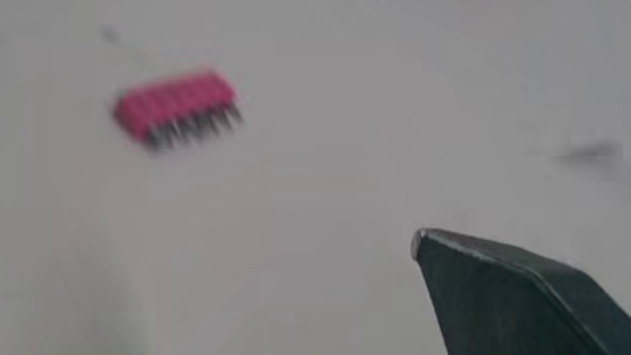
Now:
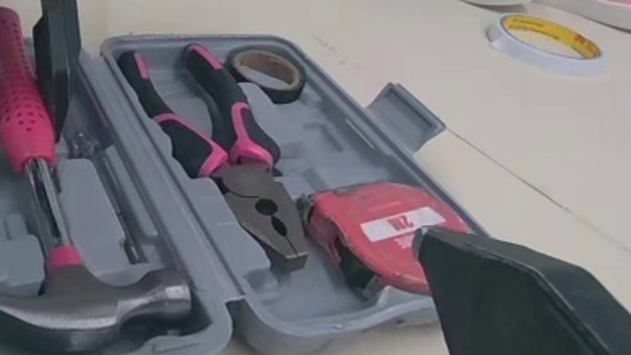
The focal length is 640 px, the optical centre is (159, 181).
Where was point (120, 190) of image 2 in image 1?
out of view
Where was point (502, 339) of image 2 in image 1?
on the gripper
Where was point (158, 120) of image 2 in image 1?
out of view
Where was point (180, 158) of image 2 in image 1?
out of view
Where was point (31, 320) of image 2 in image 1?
out of view
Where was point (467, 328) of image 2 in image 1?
on the gripper
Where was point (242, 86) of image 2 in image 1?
out of view
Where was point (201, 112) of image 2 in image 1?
out of view
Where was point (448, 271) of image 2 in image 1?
on the gripper
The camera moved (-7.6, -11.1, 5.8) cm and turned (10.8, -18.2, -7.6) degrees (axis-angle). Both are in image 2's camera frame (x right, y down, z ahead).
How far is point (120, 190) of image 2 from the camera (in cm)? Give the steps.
Match in image 1: out of view, so can't triangulate
Depth ≈ 23.5 cm
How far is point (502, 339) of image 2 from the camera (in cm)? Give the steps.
Match in image 1: it moves with the camera, so can't triangulate
Depth ≈ 7.7 cm
